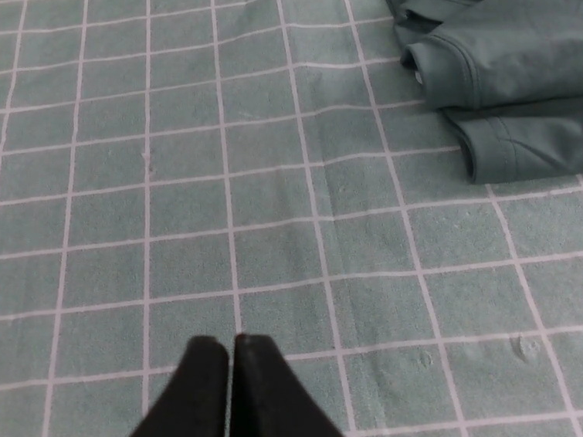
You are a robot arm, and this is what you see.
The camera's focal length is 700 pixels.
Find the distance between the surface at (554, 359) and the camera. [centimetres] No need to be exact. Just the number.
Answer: 34
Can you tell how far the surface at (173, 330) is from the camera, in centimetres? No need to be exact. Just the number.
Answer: 36
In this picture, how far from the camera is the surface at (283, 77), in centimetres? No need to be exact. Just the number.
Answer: 46
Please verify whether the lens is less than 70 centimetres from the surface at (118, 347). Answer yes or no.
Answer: Yes
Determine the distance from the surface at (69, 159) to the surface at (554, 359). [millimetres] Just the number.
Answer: 294
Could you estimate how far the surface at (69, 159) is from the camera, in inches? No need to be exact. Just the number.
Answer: 17
